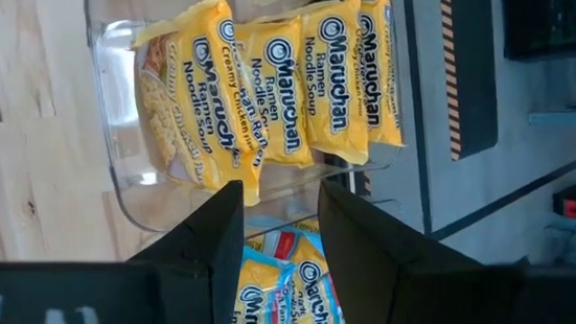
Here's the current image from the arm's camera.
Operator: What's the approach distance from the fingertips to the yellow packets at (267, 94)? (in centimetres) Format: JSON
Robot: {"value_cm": 18.4}
